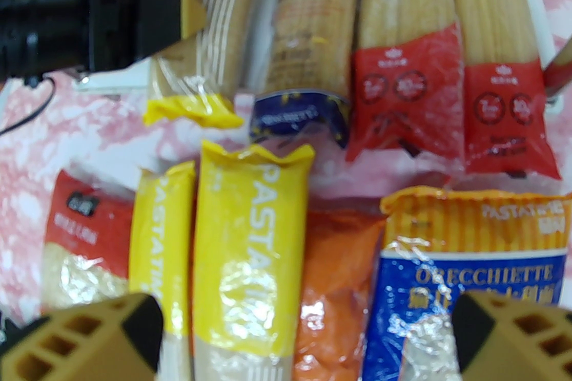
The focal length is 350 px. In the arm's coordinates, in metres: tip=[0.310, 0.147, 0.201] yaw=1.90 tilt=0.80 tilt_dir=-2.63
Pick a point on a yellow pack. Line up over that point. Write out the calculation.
Yellow pack: pixel (216, 9)
Where the gripper would land: (351, 285)
Offset right in the image ≈ -0.086 m
Offset up in the image ≈ 0.199 m
Image right, in the arm's axes = (cos(yaw), sin(yaw)) = (cos(1.90), sin(1.90)) = (-0.323, 0.946)
Image up, in the arm's axes = (-sin(yaw), cos(yaw)) = (-0.946, -0.323)
Move = offset right · image right + offset up · image up = -0.086 · (-0.323, 0.946) + 0.199 · (-0.946, -0.323) = (-0.160, -0.146) m
New position = tip + move = (0.310, 0.147) + (-0.160, -0.146) = (0.150, 0.001) m
Length of the move = √((-0.160)² + (-0.146)²) = 0.217 m
Already lined up (within 0.02 m)? 0.217 ≥ 0.02, so no
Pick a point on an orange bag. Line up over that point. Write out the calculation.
Orange bag: pixel (332, 295)
Where the gripper would land: (351, 285)
Offset right in the image ≈ -0.013 m
Offset up in the image ≈ -0.007 m
Image right, in the arm's axes = (cos(yaw), sin(yaw)) = (cos(1.90), sin(1.90)) = (-0.323, 0.946)
Image up, in the arm's axes = (-sin(yaw), cos(yaw)) = (-0.946, -0.323)
Move = offset right · image right + offset up · image up = -0.013 · (-0.323, 0.946) + (-0.007) · (-0.946, -0.323) = (0.011, -0.010) m
New position = tip + move = (0.310, 0.147) + (0.011, -0.010) = (0.321, 0.137) m
Length of the move = √(0.011² + (-0.010)²) = 0.015 m
Already lined up (within 0.02 m)? 0.015 < 0.02, so yes
